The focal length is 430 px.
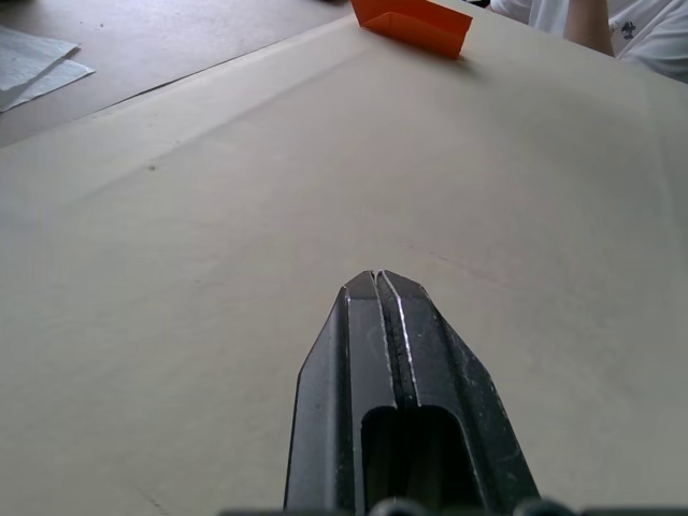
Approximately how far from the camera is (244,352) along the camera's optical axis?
16.1 centimetres

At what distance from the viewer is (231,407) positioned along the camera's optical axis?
14.4cm

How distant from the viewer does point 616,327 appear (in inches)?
8.17

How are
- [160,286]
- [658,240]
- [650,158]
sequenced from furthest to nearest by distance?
1. [650,158]
2. [658,240]
3. [160,286]

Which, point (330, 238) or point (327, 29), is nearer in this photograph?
point (330, 238)

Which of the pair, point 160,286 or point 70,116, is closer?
point 160,286

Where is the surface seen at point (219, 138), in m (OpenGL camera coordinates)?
(-0.075, 0.072, -0.256)

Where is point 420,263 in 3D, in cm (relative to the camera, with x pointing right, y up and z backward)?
(3.9, -0.4, -21.4)

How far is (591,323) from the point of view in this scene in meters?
0.207

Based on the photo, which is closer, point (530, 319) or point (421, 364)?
point (421, 364)

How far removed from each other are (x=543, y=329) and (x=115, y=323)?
18.4 cm

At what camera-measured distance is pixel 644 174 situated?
339 millimetres

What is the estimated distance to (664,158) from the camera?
1.212 ft

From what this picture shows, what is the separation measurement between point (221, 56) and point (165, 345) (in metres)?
0.260

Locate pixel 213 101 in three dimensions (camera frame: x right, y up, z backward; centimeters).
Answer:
(-8.7, 10.4, -28.2)

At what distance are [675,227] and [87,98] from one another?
393 millimetres

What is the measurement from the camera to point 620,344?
0.655ft

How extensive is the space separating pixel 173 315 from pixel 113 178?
0.093 m

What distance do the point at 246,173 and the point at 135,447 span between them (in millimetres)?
152

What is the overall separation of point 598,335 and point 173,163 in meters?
0.234

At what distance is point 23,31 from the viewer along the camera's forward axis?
0.945 ft

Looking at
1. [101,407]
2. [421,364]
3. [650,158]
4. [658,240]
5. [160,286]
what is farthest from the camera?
[650,158]

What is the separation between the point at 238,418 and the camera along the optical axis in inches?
5.60
